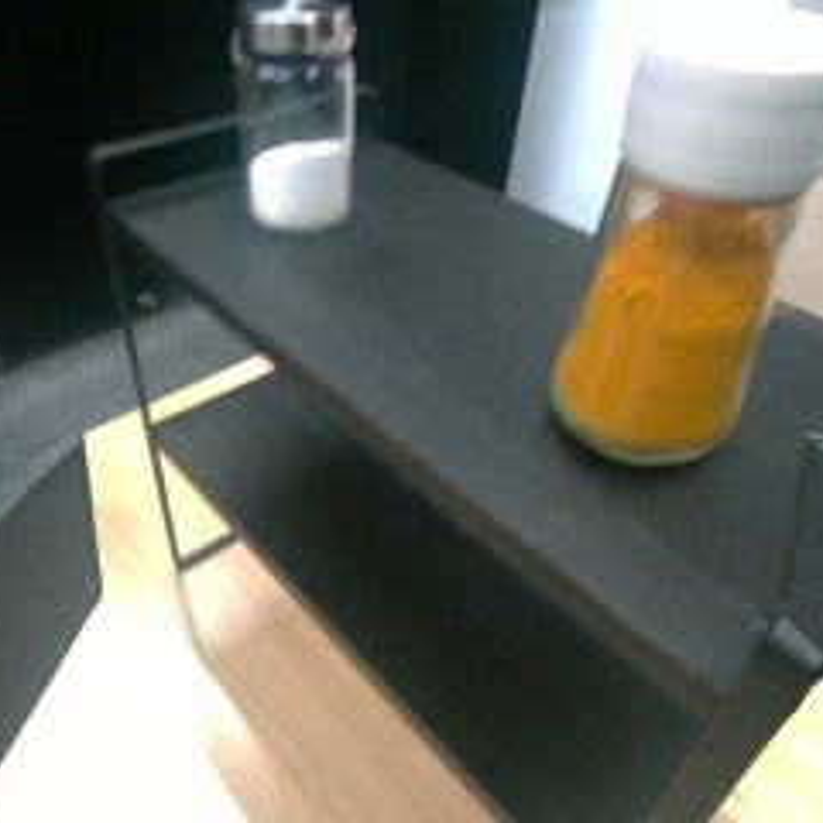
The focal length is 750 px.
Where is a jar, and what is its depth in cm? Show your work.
Pixel: (272, 60)
Opposite edges: (241, 116), (351, 116)
Size in pixels = 351 - 241 = 110 px
True size ≈ 5.4 cm
Distance from the camera = focal length * true size / size in pixels = 750 * 5.4 / 110 = 36.8 cm
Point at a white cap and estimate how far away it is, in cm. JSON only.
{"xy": [745, 77], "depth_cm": 18.3}
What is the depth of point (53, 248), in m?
1.166
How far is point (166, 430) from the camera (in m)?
0.560
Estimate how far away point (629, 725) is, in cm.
38.1
